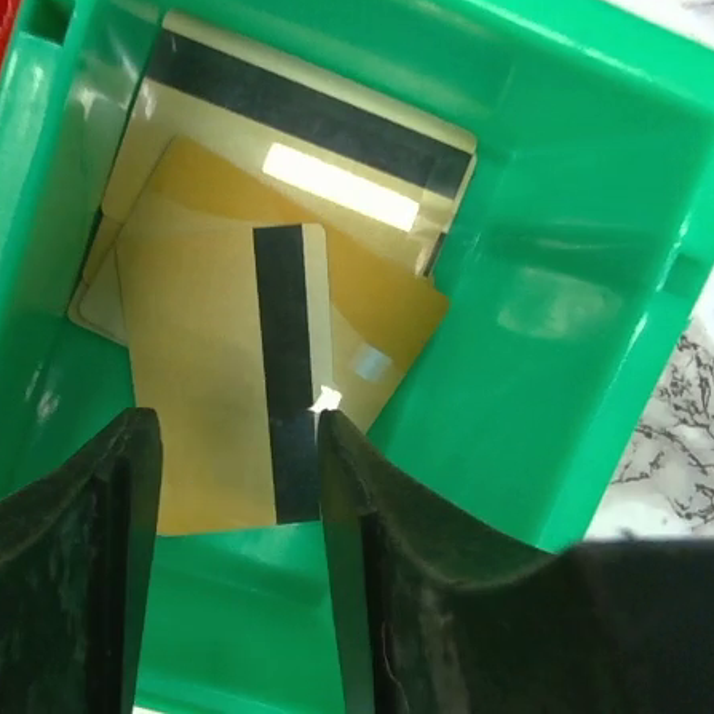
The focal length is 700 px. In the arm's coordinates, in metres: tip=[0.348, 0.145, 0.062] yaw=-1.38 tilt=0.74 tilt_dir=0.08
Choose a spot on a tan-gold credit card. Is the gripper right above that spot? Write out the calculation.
Tan-gold credit card: at (221, 286)
Spot straight below the gripper: (229, 385)
Error right in the picture ≈ -0.002 m
Error up in the picture ≈ 0.027 m
Picture right, in the arm's axes = (cos(yaw), sin(yaw)) = (cos(-1.38), sin(-1.38)) = (0.190, -0.982)
Picture up, in the arm's axes = (-sin(yaw), cos(yaw)) = (0.982, 0.190)
Move = error right · picture right + error up · picture up = -0.002 · (0.190, -0.982) + 0.027 · (0.982, 0.190) = (0.026, 0.007) m
New position = tip + move = (0.348, 0.145) + (0.026, 0.007) = (0.374, 0.152) m
Distance to move = √(0.026² + 0.007²) = 0.027 m
Lined up (within 0.02 m)? 0.027 ≥ 0.02, so no
